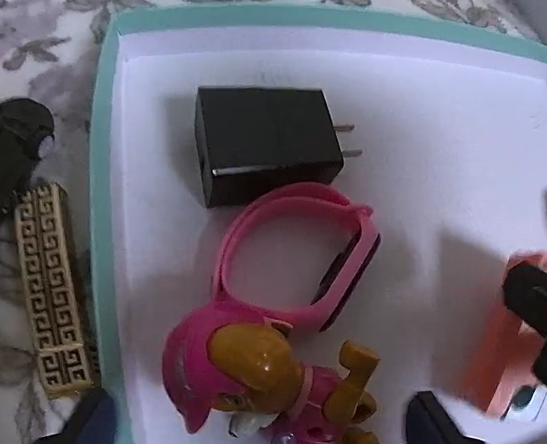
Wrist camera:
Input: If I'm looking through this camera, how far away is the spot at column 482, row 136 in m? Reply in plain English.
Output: Maybe 0.213 m.
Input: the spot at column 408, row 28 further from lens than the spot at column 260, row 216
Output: Yes.
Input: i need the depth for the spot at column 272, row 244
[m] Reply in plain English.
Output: It's about 0.170 m away.
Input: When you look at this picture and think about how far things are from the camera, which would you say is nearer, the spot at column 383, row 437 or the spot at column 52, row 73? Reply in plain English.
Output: The nearer one is the spot at column 383, row 437.
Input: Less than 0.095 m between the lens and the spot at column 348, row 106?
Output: No.
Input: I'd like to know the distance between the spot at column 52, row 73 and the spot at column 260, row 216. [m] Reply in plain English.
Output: My estimate is 0.130 m.
